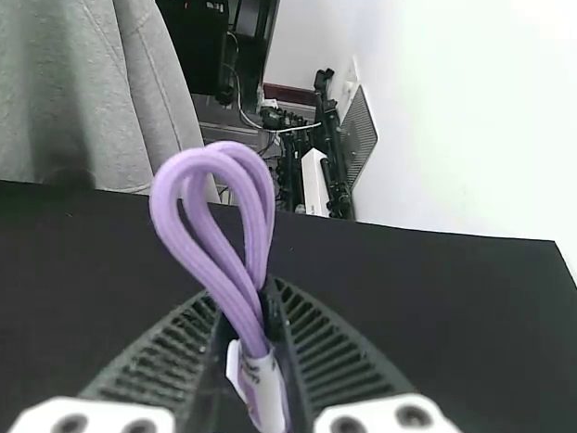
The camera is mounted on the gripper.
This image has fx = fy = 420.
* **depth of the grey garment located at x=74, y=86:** 47cm
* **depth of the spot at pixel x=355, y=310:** 44cm
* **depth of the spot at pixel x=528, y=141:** 67cm
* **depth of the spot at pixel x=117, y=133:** 52cm
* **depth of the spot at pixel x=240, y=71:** 194cm
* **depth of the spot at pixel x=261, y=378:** 13cm
